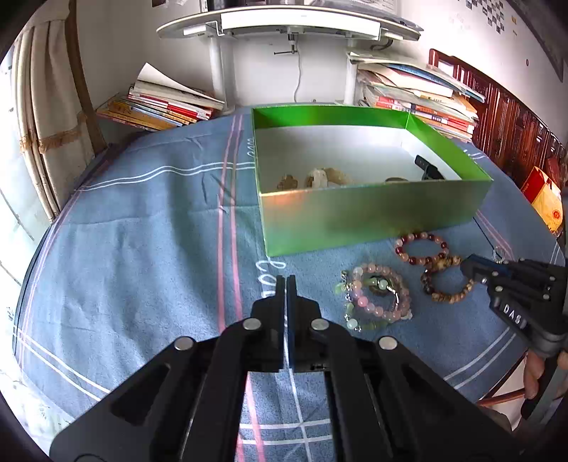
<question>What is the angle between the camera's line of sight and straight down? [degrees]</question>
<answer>41</answer>
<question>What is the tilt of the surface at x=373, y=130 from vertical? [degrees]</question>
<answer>6</answer>
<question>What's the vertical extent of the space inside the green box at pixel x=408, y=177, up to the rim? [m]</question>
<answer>0.071</answer>
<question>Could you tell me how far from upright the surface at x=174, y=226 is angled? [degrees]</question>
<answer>90</answer>
